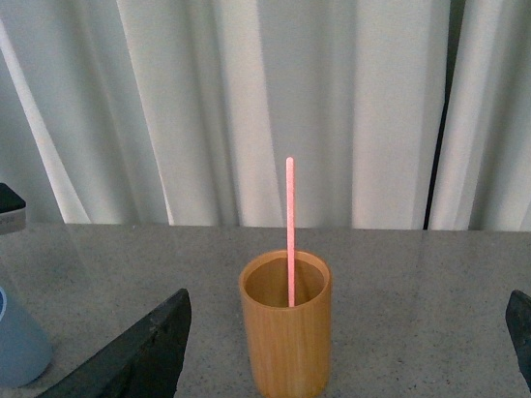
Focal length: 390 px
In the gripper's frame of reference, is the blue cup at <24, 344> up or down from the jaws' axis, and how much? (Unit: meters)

down 0.238

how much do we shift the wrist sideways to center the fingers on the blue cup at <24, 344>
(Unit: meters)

left 0.298

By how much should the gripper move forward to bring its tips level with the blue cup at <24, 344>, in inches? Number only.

7.6

